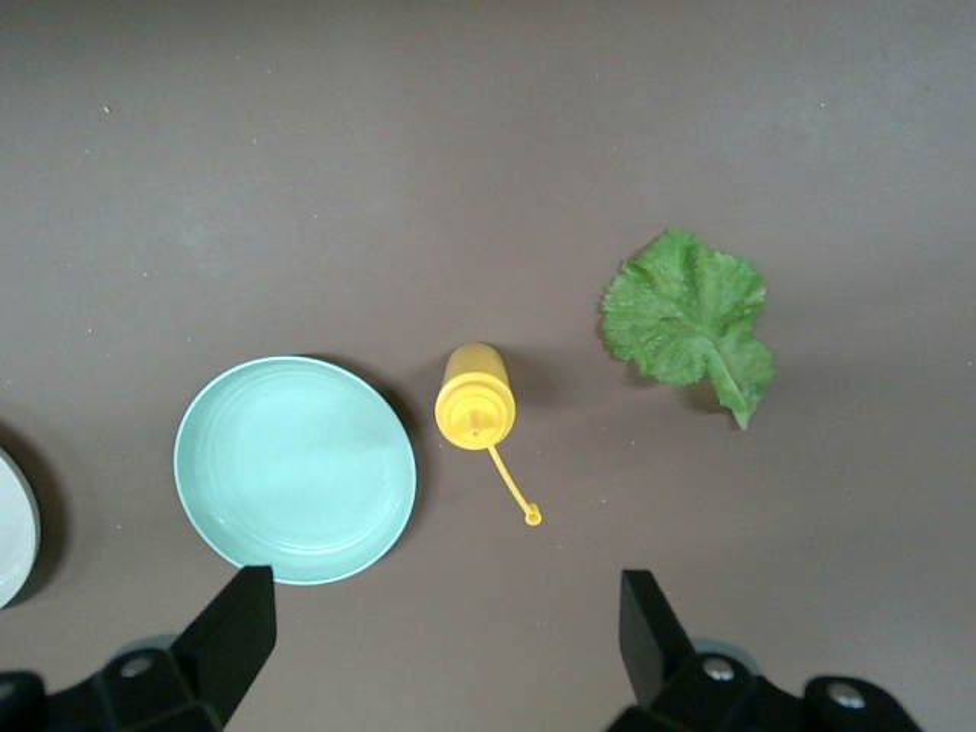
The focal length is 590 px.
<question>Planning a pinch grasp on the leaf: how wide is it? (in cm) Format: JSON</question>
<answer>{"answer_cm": 14.3}</answer>
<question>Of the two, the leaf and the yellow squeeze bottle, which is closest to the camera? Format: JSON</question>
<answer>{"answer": "yellow squeeze bottle"}</answer>
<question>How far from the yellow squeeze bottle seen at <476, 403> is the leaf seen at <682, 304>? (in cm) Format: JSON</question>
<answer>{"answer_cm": 21.4}</answer>
